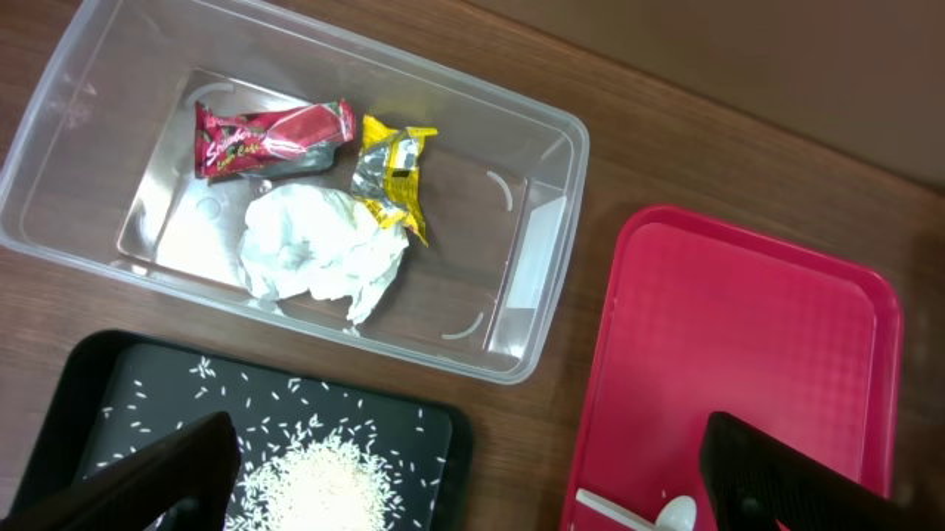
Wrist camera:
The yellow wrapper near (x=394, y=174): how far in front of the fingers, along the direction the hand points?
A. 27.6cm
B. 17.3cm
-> A. 27.6cm
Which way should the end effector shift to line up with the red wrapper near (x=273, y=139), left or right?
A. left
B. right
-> A. left
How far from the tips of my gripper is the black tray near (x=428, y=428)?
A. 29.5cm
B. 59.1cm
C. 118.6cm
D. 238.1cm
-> A. 29.5cm
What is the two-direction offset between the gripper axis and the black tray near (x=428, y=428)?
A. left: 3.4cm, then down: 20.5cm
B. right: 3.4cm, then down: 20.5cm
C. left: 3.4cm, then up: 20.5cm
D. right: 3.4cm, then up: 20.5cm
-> A. left: 3.4cm, then down: 20.5cm
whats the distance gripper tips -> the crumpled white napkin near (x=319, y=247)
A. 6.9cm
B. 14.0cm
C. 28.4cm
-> C. 28.4cm
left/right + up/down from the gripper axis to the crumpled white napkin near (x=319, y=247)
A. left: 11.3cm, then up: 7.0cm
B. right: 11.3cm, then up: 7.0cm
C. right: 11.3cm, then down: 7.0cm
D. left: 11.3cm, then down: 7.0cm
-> D. left: 11.3cm, then down: 7.0cm
